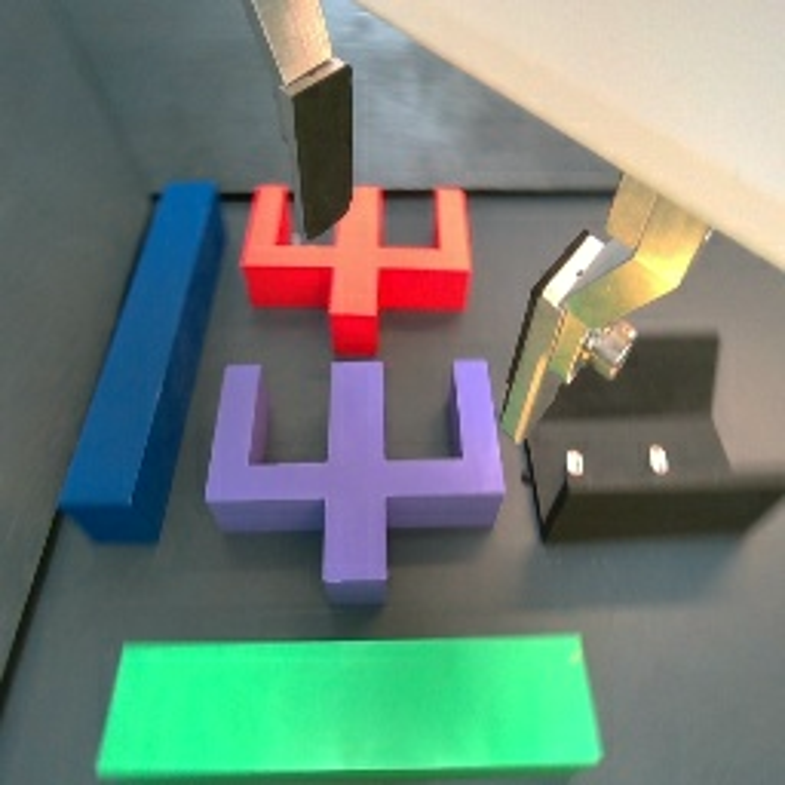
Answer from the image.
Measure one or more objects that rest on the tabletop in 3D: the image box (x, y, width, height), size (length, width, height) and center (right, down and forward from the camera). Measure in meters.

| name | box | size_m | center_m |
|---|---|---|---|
| blue rectangular block | [61, 184, 163, 359] | [0.195, 0.042, 0.038] | [-0.147, -0.023, 0.305] |
| purple trident-shaped block | [205, 362, 301, 242] | [0.154, 0.100, 0.030] | [-0.020, 0.037, 0.268] |

